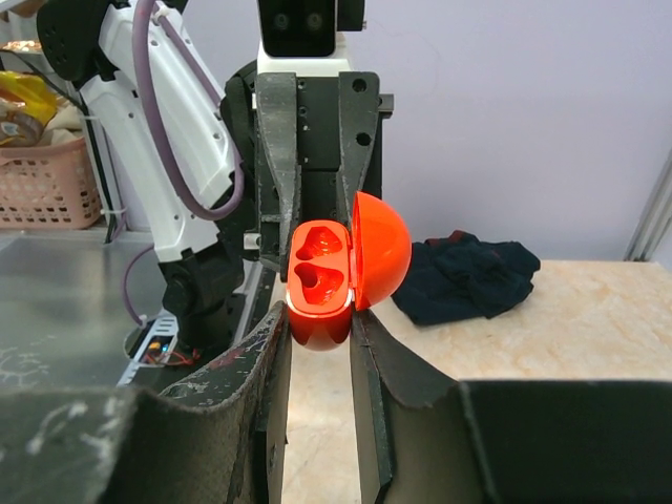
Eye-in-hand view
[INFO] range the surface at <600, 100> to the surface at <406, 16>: 352 mm
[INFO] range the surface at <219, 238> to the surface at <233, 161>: 145 mm
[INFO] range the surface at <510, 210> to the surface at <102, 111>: 679 mm
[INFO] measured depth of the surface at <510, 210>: 778 mm
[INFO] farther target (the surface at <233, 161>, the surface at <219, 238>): The surface at <219, 238>
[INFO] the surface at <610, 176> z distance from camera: 743 mm
